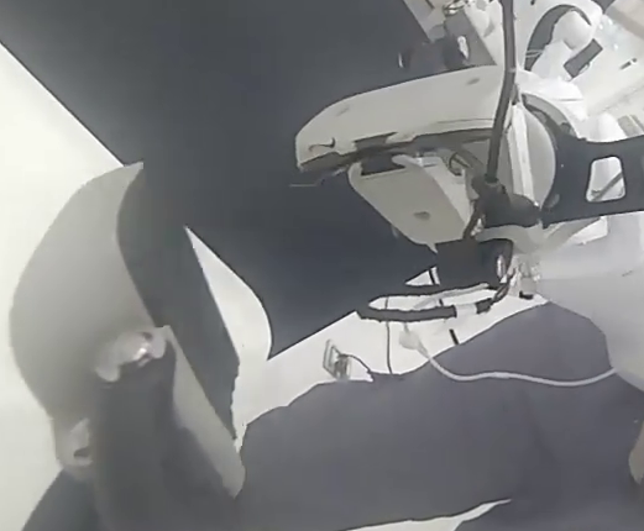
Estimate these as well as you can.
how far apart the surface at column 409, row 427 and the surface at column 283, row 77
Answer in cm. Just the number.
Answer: 44.3
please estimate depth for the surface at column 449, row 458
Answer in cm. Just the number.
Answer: 62.2
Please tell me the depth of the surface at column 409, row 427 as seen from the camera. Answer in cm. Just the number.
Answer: 64.0
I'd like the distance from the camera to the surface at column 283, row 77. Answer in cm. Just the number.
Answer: 74.4
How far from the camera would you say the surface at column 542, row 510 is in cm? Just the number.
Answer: 60.2
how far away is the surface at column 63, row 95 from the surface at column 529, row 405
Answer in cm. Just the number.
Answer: 68.6
